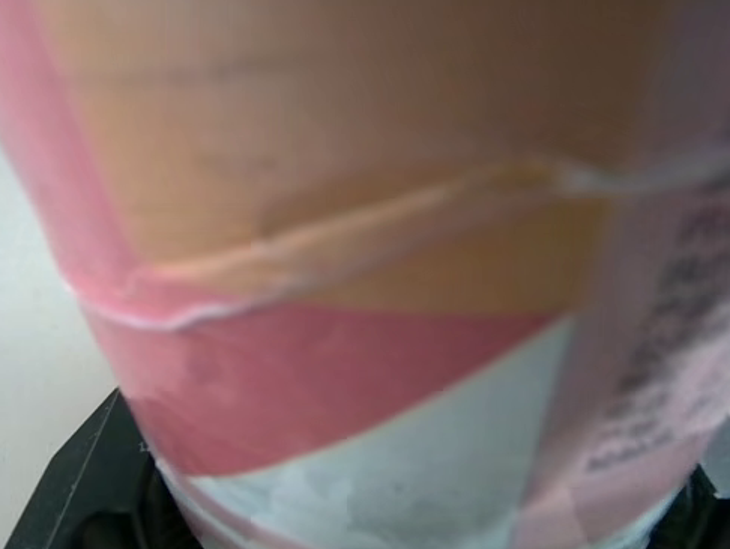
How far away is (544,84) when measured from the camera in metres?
0.046

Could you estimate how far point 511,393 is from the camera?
0.054 metres

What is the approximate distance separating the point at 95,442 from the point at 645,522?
0.206 feet

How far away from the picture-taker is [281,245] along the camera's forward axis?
0.051 metres

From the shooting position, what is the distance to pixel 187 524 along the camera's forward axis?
6.9 cm

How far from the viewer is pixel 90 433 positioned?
0.069 metres

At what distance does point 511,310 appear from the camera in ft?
0.169

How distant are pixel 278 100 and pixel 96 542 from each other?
4.9cm

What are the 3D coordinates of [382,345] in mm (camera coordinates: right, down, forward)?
(1, 6, 52)

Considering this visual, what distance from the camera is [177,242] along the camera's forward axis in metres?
0.055

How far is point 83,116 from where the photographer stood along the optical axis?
0.055 metres

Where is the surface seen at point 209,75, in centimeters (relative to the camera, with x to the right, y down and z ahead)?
(-1.3, -1.6, 4.8)

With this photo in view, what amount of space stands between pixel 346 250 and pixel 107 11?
0.028m

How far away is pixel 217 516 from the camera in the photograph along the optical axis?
63 mm

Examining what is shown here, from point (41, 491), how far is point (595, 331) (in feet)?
0.197

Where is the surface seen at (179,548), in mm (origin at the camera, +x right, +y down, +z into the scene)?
(-22, 32, 69)
